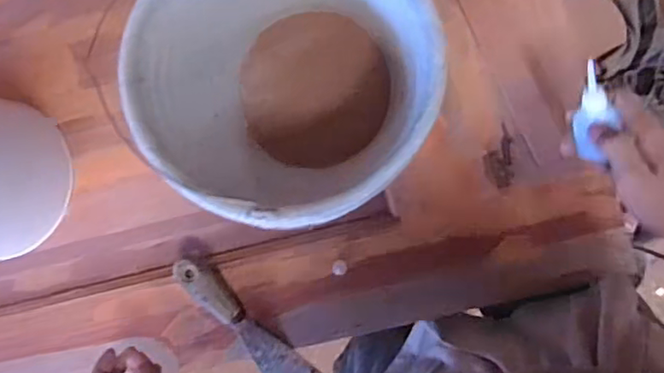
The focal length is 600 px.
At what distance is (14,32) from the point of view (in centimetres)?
66.0

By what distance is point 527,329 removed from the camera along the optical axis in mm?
593

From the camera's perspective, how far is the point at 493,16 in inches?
23.18

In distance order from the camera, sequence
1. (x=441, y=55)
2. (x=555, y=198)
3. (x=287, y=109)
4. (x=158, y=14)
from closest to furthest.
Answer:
(x=441, y=55), (x=158, y=14), (x=555, y=198), (x=287, y=109)

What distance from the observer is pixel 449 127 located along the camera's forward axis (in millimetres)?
603

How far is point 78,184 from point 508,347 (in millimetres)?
476

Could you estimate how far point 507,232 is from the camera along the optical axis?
0.604 m

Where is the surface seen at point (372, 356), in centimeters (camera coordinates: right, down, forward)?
(5.4, 22.9, 82.8)

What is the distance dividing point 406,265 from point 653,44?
354 millimetres

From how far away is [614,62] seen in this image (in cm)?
62.8

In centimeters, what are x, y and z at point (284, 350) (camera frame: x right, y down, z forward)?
(-4.9, 16.6, 61.9)

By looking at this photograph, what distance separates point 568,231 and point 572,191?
0.039 m

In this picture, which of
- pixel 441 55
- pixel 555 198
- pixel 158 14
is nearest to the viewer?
pixel 441 55

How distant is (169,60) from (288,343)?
0.305 metres

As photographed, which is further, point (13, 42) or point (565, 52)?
point (13, 42)

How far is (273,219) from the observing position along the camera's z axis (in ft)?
1.531

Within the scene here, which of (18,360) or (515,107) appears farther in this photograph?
(18,360)

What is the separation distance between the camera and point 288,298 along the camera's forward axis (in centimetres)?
62.2

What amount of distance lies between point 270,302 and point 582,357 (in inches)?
11.63

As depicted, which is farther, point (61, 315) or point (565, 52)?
point (61, 315)

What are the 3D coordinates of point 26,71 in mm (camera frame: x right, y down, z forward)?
(-346, -131, 668)

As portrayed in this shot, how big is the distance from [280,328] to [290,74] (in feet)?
0.909

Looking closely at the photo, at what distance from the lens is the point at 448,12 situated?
602 mm
